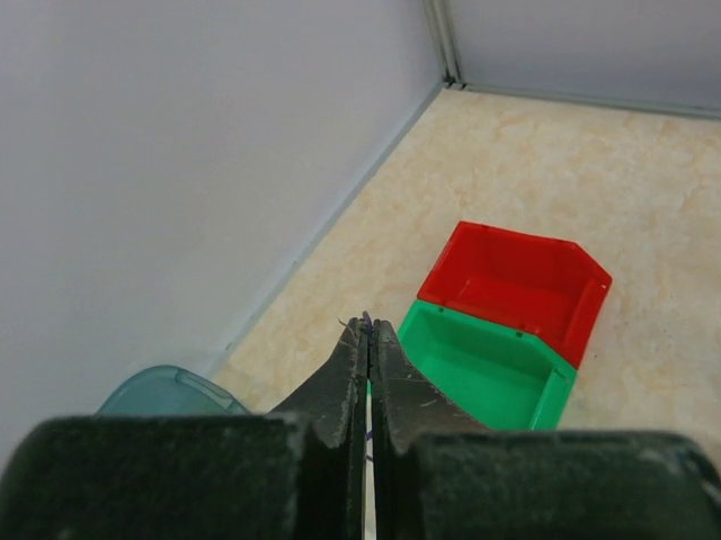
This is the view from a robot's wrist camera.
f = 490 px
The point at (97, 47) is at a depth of 486 mm.
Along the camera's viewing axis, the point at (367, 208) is 780 mm out.
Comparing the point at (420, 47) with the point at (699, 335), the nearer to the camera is the point at (699, 335).
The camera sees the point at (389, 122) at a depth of 861 mm.
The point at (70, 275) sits 533 mm from the camera.
